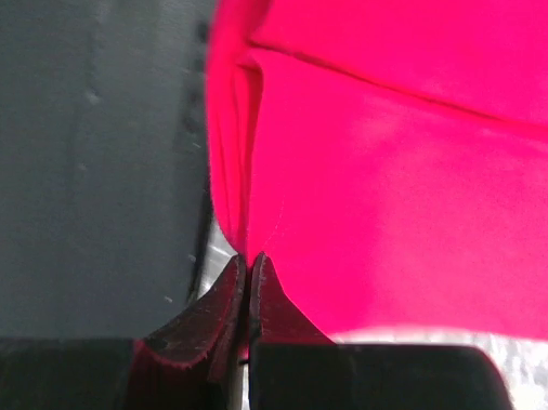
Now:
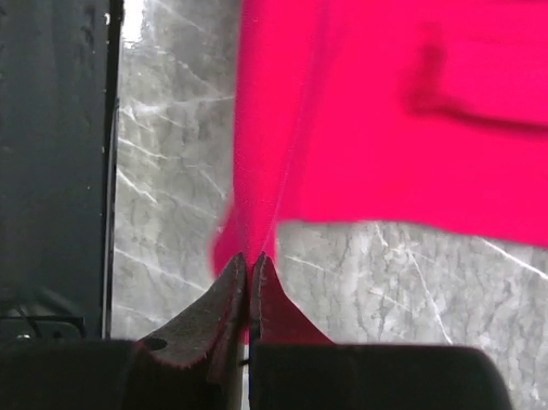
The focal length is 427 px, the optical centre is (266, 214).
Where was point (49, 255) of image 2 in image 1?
hidden
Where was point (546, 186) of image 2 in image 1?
out of view
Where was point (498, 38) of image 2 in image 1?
out of view
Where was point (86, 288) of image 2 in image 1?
hidden
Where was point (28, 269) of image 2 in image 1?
hidden
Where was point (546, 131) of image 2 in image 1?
out of view
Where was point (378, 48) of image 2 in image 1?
[543, 170]
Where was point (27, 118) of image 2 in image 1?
[106, 216]
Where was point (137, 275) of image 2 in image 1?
hidden
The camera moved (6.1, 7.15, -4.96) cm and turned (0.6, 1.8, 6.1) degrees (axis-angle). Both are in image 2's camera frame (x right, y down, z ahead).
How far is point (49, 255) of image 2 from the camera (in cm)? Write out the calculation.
Same point in image 1: hidden, so can't triangulate
Depth ≈ 28.3 cm
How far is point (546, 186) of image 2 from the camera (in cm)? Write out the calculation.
Same point in image 1: out of view, so can't triangulate
Depth ≈ 30.3 cm
